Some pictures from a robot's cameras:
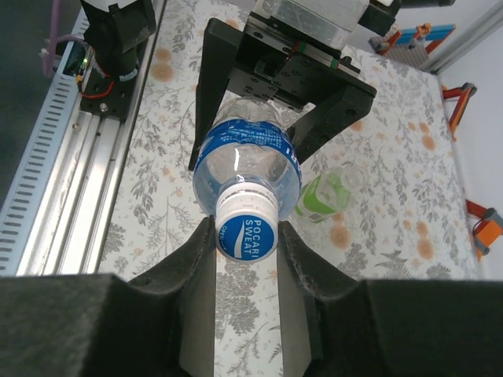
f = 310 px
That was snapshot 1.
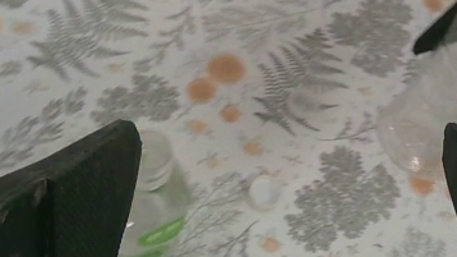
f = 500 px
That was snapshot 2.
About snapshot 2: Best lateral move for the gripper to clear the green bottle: right.
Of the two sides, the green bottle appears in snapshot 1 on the right.
